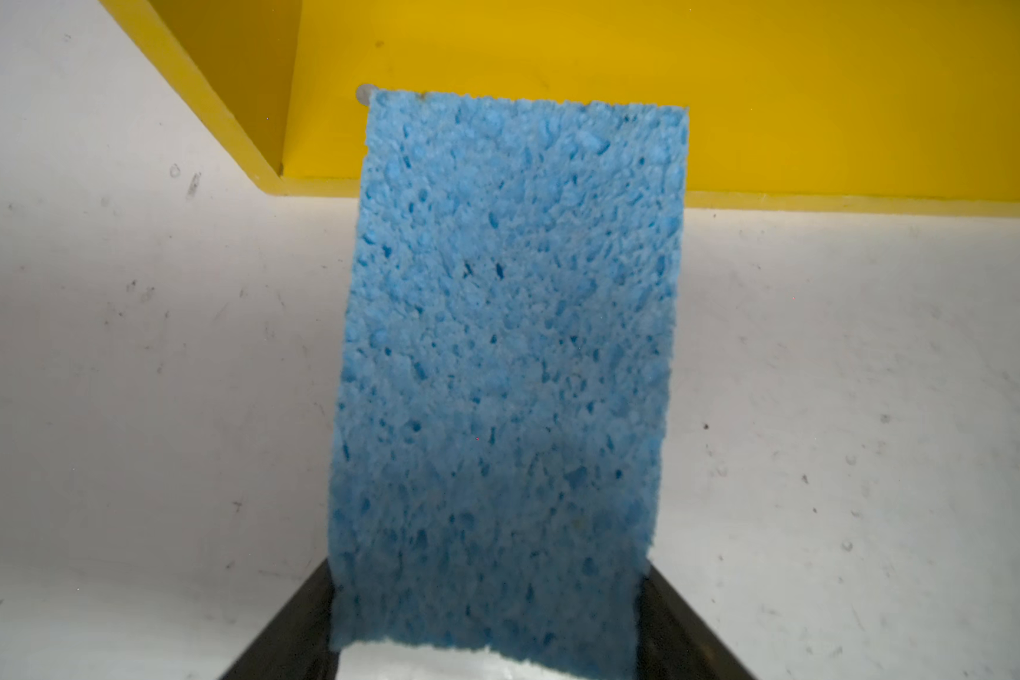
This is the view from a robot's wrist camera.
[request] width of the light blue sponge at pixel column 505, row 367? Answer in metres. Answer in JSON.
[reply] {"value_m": 0.071}
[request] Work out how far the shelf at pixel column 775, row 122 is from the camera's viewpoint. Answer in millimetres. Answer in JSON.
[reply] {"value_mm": 164}
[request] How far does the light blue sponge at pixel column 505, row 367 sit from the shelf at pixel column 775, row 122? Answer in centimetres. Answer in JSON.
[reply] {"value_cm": 16.7}
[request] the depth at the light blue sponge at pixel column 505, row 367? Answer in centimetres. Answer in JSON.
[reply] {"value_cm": 8.7}
